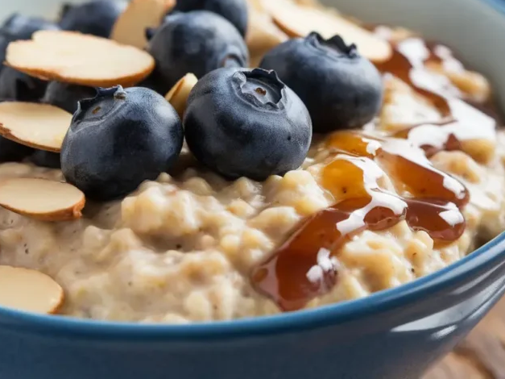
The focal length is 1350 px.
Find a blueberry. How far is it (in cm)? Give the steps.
Pixel: (246, 123)
Endpoints: (188, 103), (307, 146)
Apparent size = √((307 - 188)² + (146 - 103)²) = 127 px
Real size ≈ 1.6 cm
Distance = focal length · real size / apparent size = 1350 · 1.6 / 127 = 17.0 cm
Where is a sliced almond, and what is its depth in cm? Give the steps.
Pixel: (80, 60)
Endpoints: (6, 52), (154, 66)
Apparent size = √((154 - 6)² + (66 - 52)²) = 149 px
Real size ≈ 2.0 cm
Distance = focal length · real size / apparent size = 1350 · 2.0 / 149 = 18.1 cm
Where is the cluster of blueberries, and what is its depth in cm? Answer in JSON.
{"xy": [215, 106], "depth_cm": 16.9}
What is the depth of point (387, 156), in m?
0.180
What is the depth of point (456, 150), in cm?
18.8
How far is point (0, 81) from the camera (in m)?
0.188
